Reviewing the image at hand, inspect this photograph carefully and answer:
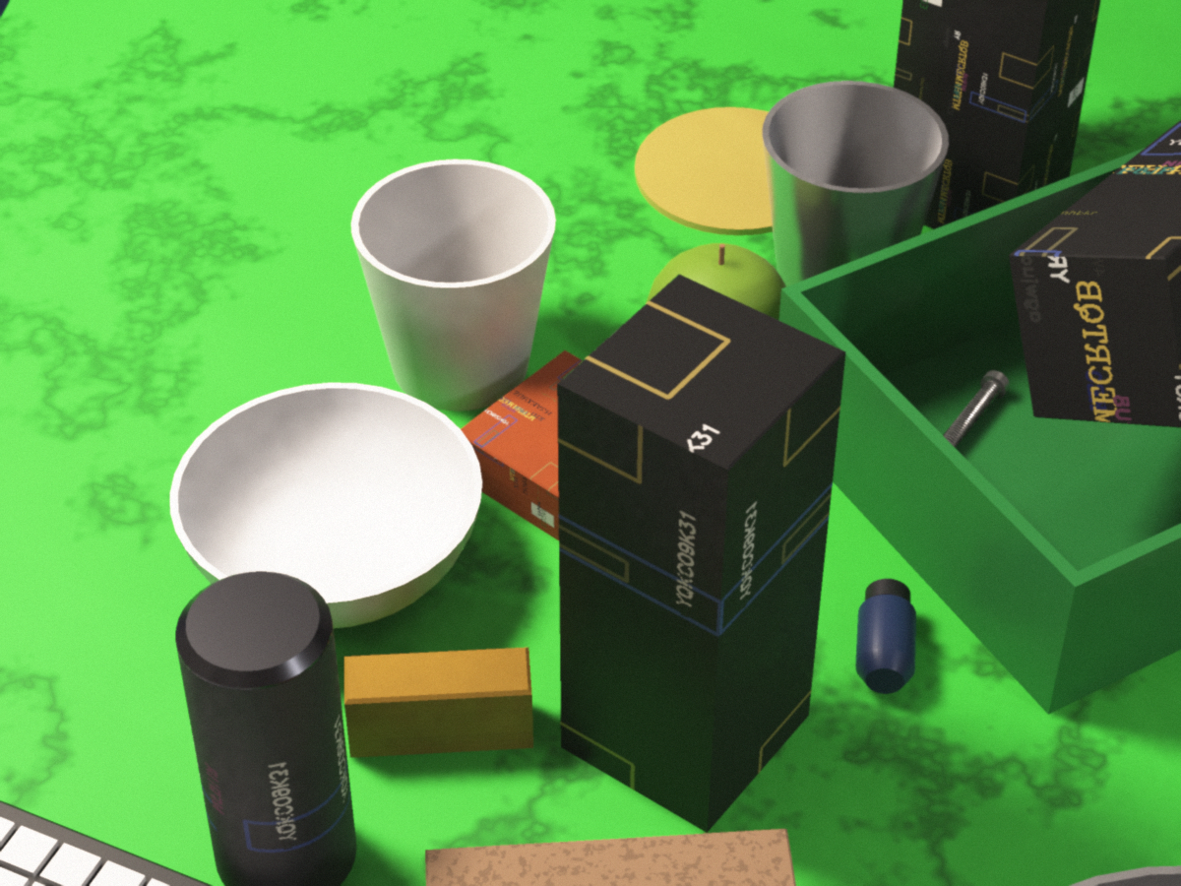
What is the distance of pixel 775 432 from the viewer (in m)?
0.790

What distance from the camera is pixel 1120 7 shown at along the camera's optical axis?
1309 millimetres

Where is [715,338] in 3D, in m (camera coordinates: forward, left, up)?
(0.816, -0.043, 0.036)

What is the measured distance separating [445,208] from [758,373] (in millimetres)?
315

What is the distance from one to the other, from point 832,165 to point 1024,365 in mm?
133

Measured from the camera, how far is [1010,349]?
1.101 metres

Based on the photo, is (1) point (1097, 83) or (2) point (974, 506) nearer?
(2) point (974, 506)

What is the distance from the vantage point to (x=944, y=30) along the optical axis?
1092mm

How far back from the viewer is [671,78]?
4.134 feet

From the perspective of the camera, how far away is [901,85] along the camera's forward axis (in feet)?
3.693

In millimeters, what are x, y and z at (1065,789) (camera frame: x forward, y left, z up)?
(922, -184, -134)

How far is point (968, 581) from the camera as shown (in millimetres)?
967

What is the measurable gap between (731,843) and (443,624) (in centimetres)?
19.8

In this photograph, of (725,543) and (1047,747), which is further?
(1047,747)

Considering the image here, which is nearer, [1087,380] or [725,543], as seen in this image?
[725,543]

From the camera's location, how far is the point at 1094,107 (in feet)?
4.075

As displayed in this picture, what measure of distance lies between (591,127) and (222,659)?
1.675ft
